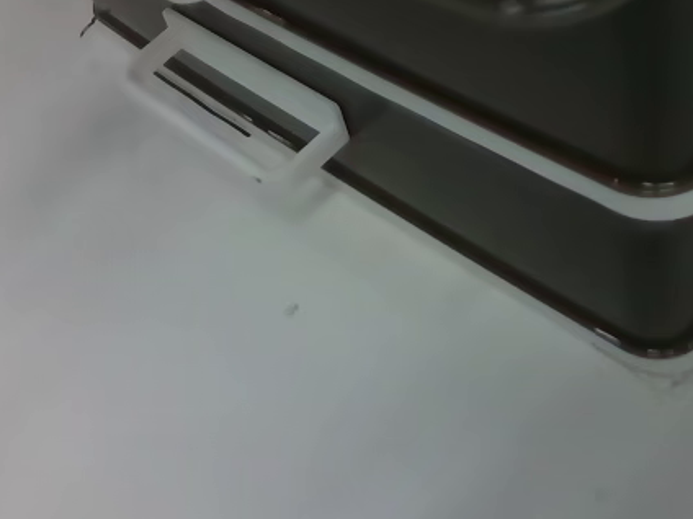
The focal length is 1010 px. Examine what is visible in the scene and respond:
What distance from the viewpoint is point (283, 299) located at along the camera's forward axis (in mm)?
385

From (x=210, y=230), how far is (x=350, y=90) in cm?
10.5

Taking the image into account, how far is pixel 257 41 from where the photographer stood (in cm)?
35.6

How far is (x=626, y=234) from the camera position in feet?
0.91

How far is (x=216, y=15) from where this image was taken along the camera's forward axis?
0.37m

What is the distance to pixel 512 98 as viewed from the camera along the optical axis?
0.26m

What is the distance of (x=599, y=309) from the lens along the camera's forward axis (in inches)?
13.07

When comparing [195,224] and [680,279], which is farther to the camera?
[195,224]

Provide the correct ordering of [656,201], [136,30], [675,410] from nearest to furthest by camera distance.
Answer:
[656,201] < [675,410] < [136,30]

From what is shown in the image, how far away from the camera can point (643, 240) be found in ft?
0.91

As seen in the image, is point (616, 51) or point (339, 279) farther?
point (339, 279)

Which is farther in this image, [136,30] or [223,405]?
[136,30]

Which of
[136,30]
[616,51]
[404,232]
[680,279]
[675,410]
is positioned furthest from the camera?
[136,30]

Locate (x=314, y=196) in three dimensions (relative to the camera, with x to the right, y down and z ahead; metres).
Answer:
(-0.013, -0.025, 0.404)

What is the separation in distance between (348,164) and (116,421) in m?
0.13

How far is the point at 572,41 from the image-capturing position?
0.23 meters

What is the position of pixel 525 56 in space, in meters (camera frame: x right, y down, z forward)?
(0.042, -0.048, 0.243)

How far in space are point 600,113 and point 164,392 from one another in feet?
0.67

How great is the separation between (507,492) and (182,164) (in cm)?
18.9

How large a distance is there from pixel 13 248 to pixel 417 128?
0.20 meters

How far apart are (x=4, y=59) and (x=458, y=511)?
1.000 ft

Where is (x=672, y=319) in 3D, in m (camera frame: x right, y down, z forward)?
(0.096, 0.017, 0.315)

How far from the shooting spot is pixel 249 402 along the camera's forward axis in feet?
1.21
